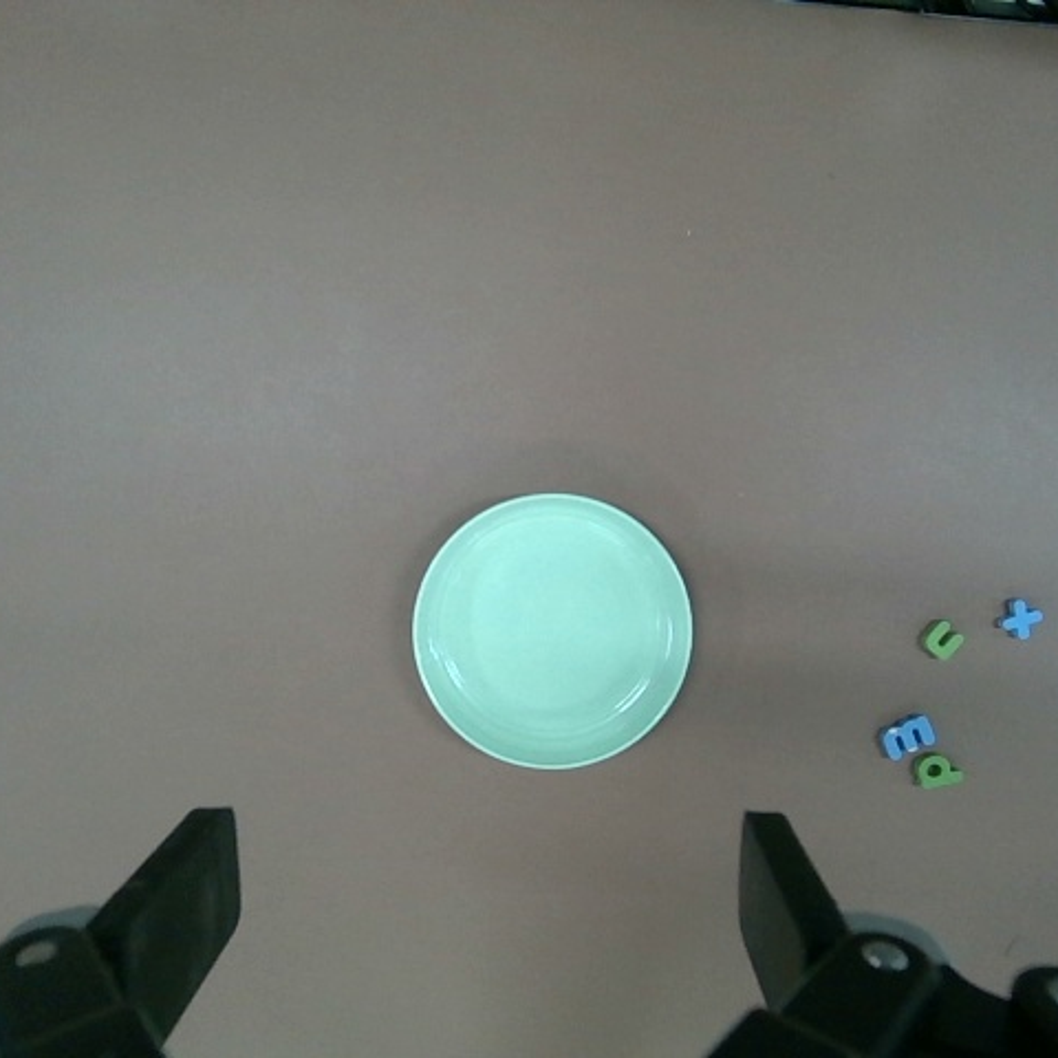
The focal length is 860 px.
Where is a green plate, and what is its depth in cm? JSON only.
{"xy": [552, 616], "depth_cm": 63.2}
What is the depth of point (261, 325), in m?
0.62
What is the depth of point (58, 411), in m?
0.62
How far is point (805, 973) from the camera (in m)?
0.11
